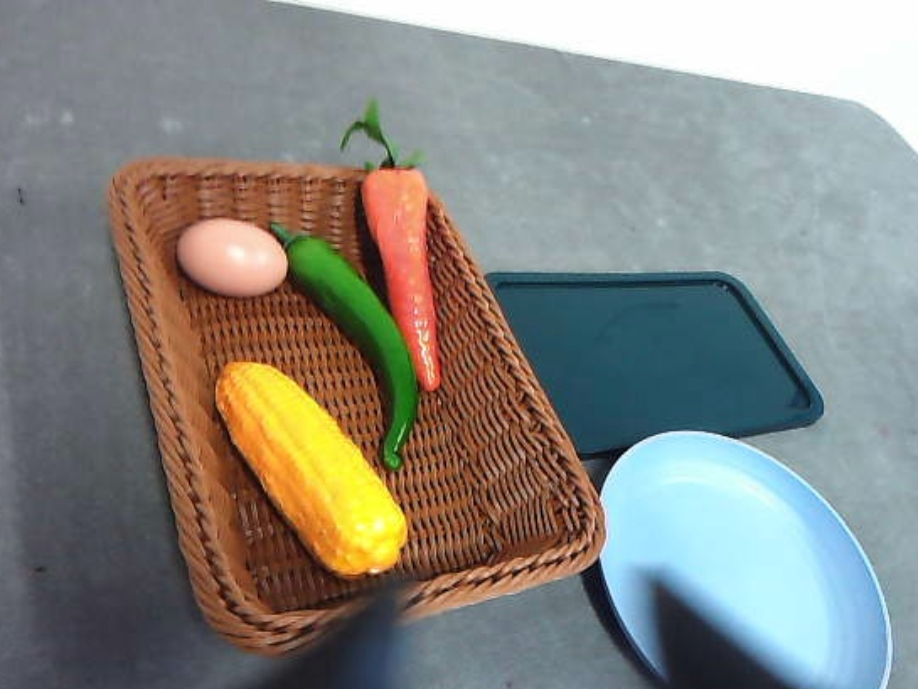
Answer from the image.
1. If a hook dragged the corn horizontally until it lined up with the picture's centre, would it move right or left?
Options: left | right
right
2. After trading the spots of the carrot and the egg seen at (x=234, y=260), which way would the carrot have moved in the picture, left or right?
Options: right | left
left
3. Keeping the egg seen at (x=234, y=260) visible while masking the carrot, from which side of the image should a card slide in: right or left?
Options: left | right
right
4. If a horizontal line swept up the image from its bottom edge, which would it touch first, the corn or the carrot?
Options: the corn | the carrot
the corn
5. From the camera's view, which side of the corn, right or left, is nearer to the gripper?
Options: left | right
right
